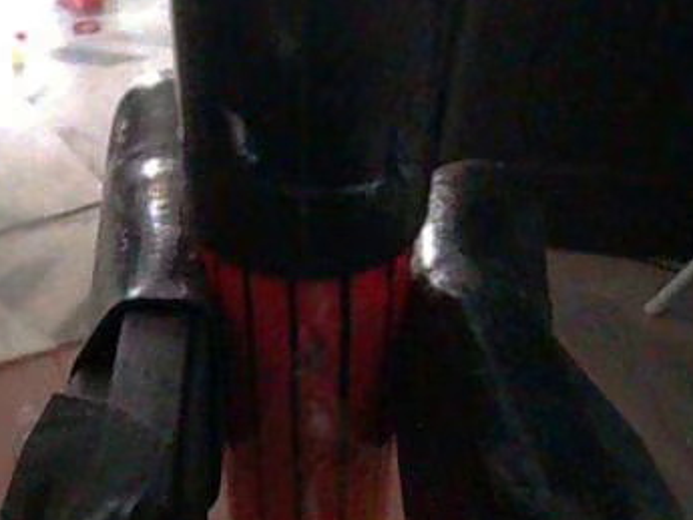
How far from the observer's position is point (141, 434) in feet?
0.205

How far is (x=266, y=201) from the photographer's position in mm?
66

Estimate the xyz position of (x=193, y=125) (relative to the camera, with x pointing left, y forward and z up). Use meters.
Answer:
(0.013, 0.067, 0.011)

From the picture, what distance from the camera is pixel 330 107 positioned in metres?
0.062

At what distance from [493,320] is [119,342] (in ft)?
0.106

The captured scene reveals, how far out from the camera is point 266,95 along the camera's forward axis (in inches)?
2.42

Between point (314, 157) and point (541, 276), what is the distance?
28 mm

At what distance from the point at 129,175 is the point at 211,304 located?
2.1 centimetres

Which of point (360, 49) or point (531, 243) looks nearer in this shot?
point (360, 49)

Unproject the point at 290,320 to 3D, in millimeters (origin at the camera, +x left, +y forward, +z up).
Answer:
(5, 74, -5)

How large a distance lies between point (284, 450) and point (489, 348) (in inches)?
1.08

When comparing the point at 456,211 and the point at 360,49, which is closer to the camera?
the point at 360,49

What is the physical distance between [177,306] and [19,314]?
4.134 ft

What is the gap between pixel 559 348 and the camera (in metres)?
0.074

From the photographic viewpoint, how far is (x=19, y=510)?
0.194 feet

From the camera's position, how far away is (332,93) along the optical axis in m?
0.061

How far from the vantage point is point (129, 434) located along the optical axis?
6.2cm

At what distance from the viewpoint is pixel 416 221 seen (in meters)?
0.073

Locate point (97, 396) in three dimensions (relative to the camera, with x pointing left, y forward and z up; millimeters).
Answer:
(21, 68, -12)
